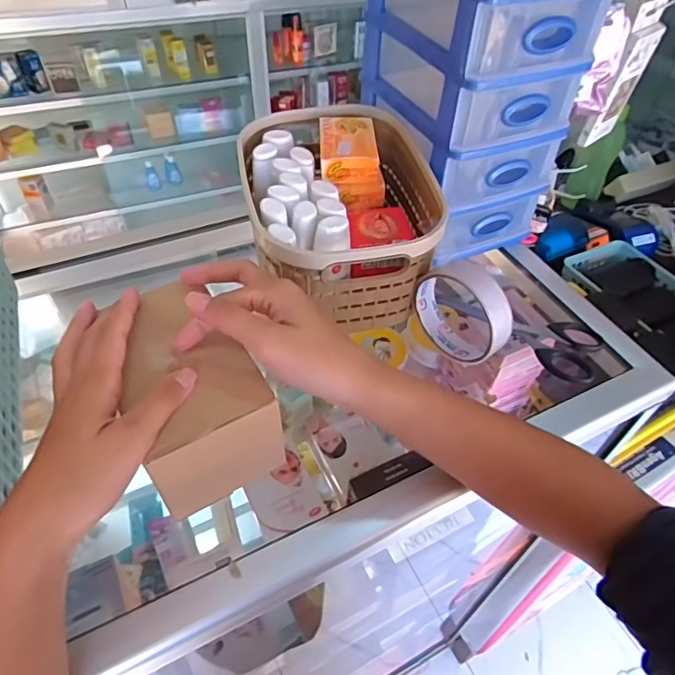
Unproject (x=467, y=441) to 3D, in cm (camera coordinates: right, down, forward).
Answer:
(8.3, 6.6, 32.5)

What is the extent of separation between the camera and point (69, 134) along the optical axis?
5.219ft

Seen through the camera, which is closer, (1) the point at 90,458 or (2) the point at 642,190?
(1) the point at 90,458

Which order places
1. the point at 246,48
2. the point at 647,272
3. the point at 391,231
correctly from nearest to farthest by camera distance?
1. the point at 391,231
2. the point at 647,272
3. the point at 246,48

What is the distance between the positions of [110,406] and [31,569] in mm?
85

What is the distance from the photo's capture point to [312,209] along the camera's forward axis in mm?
420

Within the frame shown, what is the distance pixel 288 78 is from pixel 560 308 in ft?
5.23

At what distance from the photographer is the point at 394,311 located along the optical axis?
1.469 feet

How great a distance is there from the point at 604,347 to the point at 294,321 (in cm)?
30.5

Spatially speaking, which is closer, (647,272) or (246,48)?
(647,272)

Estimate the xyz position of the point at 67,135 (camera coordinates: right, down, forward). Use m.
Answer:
(-0.806, -0.604, 1.595)

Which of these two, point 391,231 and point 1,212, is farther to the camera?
point 1,212

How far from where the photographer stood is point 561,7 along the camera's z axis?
1.417 ft

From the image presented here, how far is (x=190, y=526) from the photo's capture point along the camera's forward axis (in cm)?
75.5

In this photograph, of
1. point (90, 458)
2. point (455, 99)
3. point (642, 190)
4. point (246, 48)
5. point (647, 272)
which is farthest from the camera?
point (246, 48)

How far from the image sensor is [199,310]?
30.9 cm

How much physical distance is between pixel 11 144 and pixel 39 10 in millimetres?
378

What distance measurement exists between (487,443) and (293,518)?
297mm

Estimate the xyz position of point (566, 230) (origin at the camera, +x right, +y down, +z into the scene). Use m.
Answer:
(0.382, -0.179, 0.853)

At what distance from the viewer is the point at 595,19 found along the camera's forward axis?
41.1 cm

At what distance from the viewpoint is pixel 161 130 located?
68.67 inches

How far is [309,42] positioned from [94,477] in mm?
1767

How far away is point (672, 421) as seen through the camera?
63.9 cm
